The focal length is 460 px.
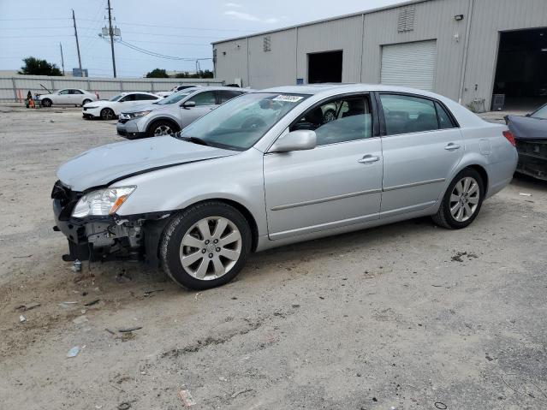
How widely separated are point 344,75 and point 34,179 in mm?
24712

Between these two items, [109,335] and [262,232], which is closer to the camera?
[109,335]

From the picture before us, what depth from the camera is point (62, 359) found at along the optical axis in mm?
2861

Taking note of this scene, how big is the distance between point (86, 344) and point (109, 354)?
217 millimetres

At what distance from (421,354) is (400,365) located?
0.20m

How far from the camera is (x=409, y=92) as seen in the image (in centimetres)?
491

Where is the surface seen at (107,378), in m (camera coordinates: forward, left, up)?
(2.68, 0.96, -1.01)

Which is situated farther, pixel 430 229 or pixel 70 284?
pixel 430 229

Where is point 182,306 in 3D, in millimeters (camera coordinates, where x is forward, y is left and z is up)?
(3524, 694, -778)

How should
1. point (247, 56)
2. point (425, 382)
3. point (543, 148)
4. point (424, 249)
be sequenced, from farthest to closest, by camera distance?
point (247, 56)
point (543, 148)
point (424, 249)
point (425, 382)

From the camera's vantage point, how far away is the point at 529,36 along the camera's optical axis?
29.7 meters

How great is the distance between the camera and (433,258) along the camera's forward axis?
450 centimetres

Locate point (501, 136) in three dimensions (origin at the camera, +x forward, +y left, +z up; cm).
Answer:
(548, -270, 81)

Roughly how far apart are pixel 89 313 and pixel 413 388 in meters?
2.32

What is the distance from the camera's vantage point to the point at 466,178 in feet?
16.8

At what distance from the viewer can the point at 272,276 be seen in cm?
408

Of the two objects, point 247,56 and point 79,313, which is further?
point 247,56

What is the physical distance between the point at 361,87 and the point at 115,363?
3.34 meters

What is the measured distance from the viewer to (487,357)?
2885mm

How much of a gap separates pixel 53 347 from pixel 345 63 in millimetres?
28902

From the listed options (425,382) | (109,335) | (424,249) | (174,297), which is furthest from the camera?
(424,249)

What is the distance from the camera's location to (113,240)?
11.5 feet

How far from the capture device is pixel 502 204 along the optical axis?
6577 mm
